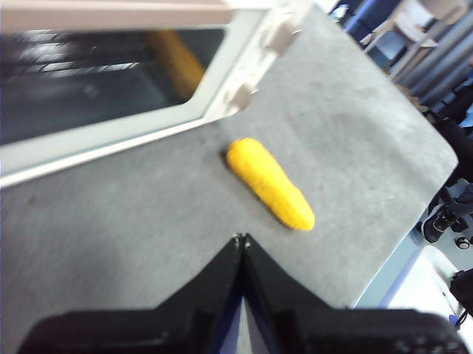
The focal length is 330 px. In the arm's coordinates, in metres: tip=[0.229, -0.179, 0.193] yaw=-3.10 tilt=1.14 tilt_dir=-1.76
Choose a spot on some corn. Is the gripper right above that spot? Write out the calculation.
Corn: pixel (252, 162)
Spot straight below the gripper: below the picture
Gap right in the picture ≈ 0.081 m
Gap up in the picture ≈ 0.205 m
Picture right, in the arm's axes = (cos(yaw), sin(yaw)) = (cos(-3.10), sin(-3.10)) = (-0.999, -0.042)
Picture up, in the arm's axes = (-sin(yaw), cos(yaw)) = (0.042, -0.999)
Move = gap right × picture right + gap up × picture up = 0.081 × (-0.999, -0.042) + 0.205 × (0.042, -0.999) = (-0.072, -0.208) m
New position = tip + move = (0.229, -0.179) + (-0.072, -0.208) = (0.157, -0.387) m
Length of the move = √((-0.072)² + (-0.208)²) = 0.220 m
Lined up (within 0.02 m)? 0.220 ≥ 0.02, so no
